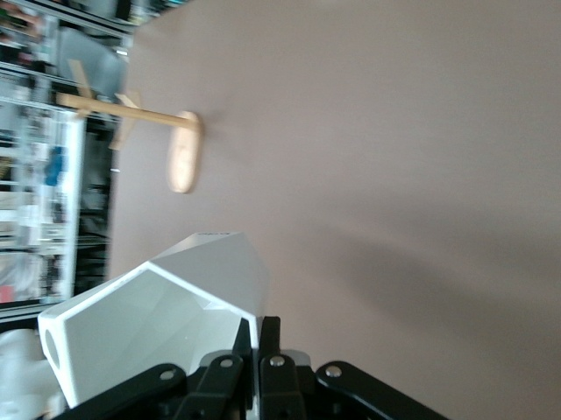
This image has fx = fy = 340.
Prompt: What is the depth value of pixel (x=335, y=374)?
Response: It's 0.107 m away.

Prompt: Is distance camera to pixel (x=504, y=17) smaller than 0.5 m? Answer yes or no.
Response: Yes

